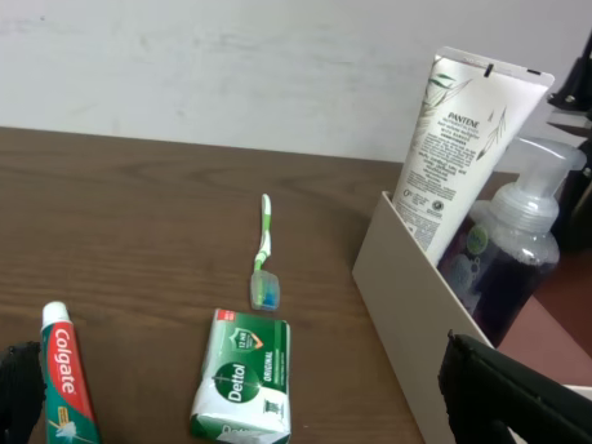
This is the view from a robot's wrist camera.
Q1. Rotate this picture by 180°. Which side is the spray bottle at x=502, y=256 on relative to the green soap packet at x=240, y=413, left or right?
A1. left

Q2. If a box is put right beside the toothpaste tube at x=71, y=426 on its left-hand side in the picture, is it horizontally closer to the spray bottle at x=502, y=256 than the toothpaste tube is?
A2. no

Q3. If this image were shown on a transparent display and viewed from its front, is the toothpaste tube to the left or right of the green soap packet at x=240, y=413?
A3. left

